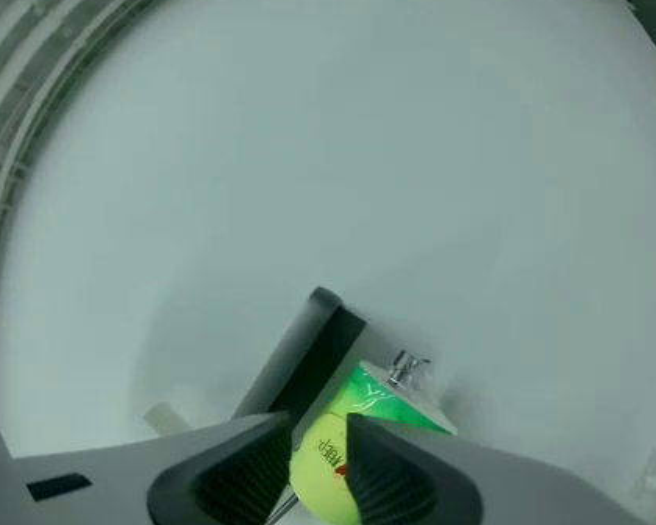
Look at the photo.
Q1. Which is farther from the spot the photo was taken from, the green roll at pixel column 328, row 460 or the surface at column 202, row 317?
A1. the surface at column 202, row 317

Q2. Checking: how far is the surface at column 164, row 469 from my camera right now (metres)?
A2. 0.040m

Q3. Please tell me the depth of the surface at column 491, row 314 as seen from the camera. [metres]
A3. 0.233m

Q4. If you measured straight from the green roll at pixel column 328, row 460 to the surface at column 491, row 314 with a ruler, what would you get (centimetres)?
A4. 22.7cm

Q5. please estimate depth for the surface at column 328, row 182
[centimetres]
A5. 28.7cm

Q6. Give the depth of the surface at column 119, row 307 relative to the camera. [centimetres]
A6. 29.0cm

